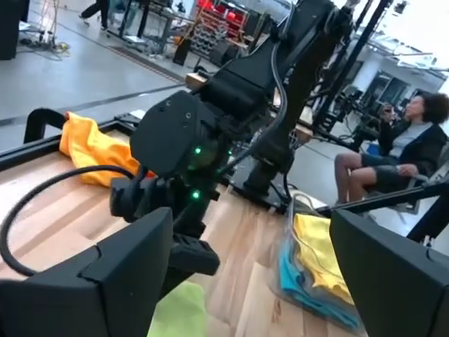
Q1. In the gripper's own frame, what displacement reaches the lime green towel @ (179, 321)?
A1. Move the gripper 71 mm left, 233 mm down and 178 mm forward.

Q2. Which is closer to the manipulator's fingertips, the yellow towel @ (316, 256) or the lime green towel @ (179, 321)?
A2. The lime green towel sits closer.

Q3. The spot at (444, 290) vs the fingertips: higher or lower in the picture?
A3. The spot at (444, 290) is lower in the picture.

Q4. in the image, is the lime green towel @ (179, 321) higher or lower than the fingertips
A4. The lime green towel @ (179, 321) is lower in the image.

